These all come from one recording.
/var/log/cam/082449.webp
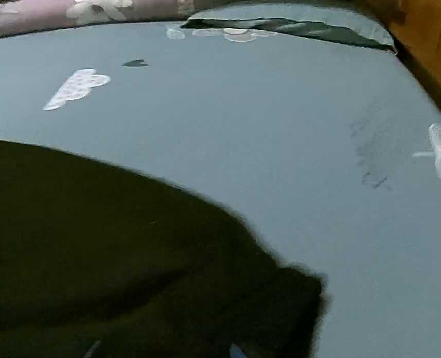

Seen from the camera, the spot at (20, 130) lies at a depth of 17.0 inches.
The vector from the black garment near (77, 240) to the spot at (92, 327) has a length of 3.3 inches.
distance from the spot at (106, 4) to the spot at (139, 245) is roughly 28.7 inches
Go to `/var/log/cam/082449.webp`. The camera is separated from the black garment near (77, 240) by 11.0 inches.
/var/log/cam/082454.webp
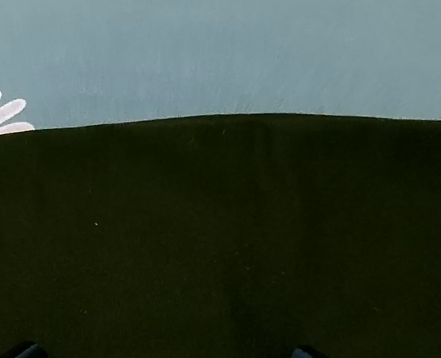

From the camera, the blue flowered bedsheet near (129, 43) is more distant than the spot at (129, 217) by 3.7 inches.
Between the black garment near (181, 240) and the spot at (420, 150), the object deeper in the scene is the spot at (420, 150).
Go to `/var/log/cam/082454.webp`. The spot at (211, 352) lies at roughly 5.1 inches from the camera.
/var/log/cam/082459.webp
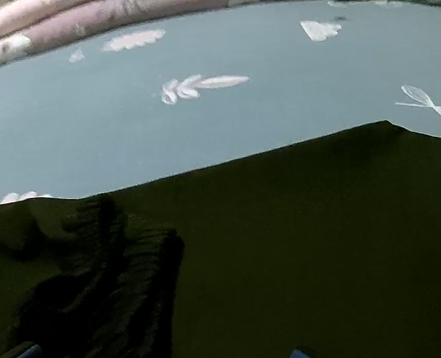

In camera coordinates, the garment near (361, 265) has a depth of 8.0 inches.
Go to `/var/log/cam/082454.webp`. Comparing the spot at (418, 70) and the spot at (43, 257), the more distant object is the spot at (418, 70).
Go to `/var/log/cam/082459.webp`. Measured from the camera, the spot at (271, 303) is 7.6 inches away.
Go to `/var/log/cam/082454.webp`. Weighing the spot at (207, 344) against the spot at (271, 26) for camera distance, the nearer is the spot at (207, 344).
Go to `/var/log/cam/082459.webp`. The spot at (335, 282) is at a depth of 7.7 inches.
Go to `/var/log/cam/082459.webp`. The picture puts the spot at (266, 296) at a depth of 7.8 inches.
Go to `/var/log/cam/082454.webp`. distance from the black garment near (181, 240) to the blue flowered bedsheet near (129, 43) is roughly 6.5 inches
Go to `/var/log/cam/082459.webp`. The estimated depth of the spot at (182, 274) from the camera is 8.7 inches.
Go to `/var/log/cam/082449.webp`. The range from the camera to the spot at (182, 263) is 10.1 inches.
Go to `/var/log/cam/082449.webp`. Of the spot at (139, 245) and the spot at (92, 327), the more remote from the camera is the spot at (139, 245).
